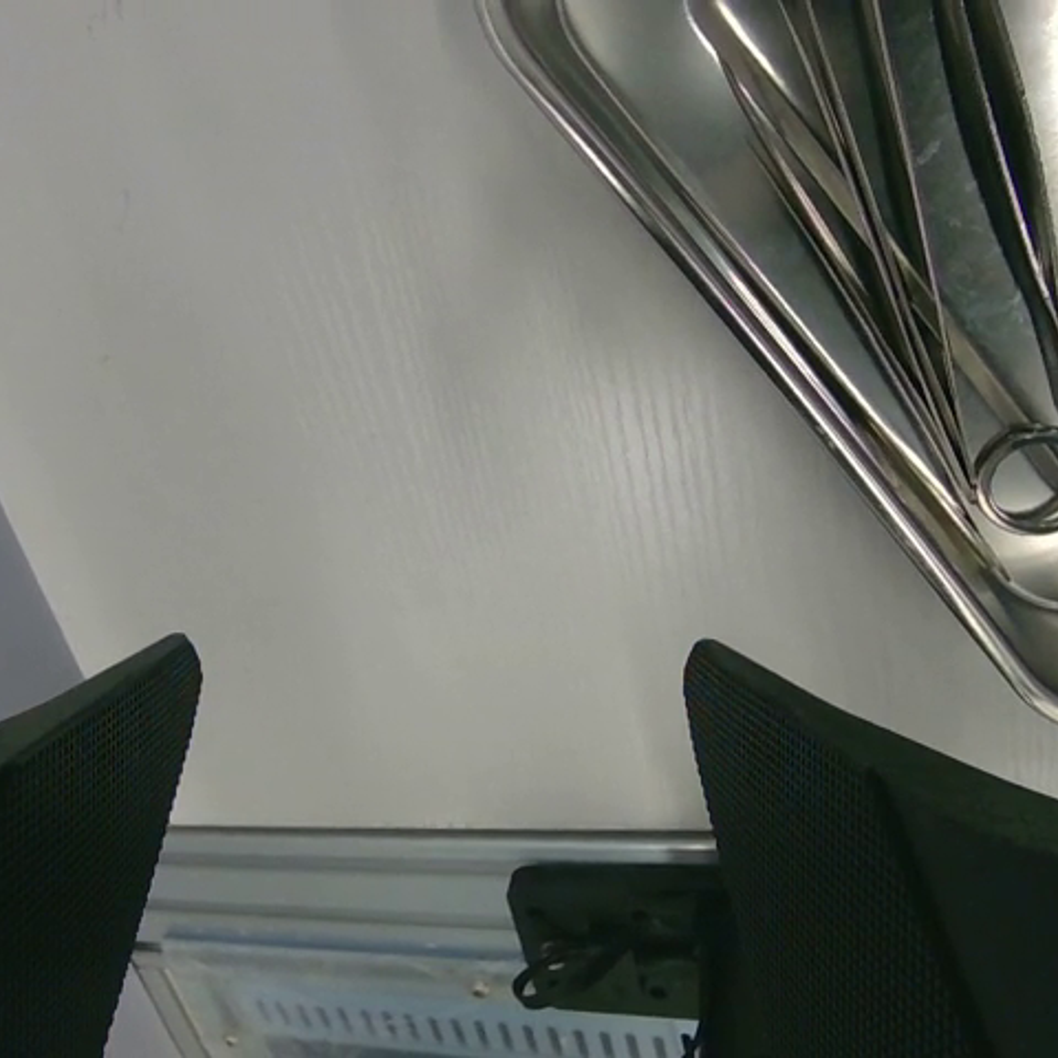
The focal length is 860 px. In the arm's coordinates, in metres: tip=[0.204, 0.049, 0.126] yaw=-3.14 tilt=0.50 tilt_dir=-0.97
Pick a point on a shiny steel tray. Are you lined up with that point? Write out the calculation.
Shiny steel tray: pixel (620, 71)
Where the gripper would land: (560, 437)
Error right in the picture ~ 0.009 m
Error up in the picture ~ 0.094 m
Picture right, in the arm's axes = (cos(yaw), sin(yaw)) = (cos(-3.14), sin(-3.14)) = (-1.000, -0.002)
Picture up, in the arm's axes = (-sin(yaw), cos(yaw)) = (0.002, -1.000)
Move = error right * picture right + error up * picture up = 0.009 * (-1.000, -0.002) + 0.094 * (0.002, -1.000) = (-0.009, -0.094) m
Goal = tip + move = (0.204, 0.049) + (-0.009, -0.094) = (0.195, -0.045) m
Length of the move = sqrt((-0.009)**2 + (-0.094)**2) = 0.094 m
Lined up (within 0.02 m)? 0.094 >= 0.02, so no
